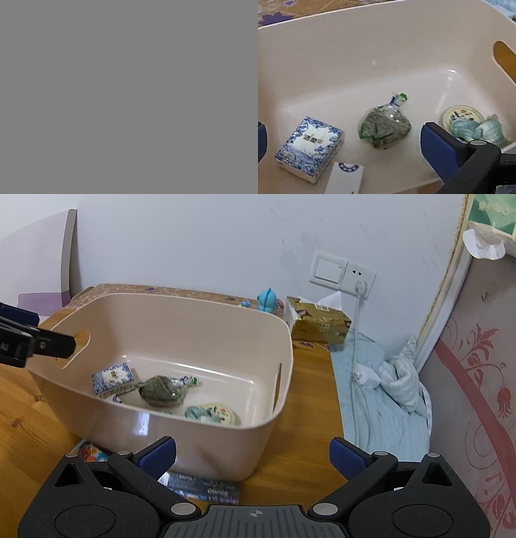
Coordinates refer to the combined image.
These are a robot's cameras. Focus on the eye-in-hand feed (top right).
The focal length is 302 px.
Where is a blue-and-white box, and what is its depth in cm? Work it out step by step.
Position in the image: (309, 149)
Opposite edges: (290, 135), (330, 161)
Size in the image = sqrt((330 - 290)^2 + (161 - 135)^2) = 48 px
Actual size ≈ 5.1 cm
Depth = focal length * actual size / size in the image = 302 * 5.1 / 48 = 32.1 cm
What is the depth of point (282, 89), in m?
0.356
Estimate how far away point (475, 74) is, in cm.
37.7
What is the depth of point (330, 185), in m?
0.277
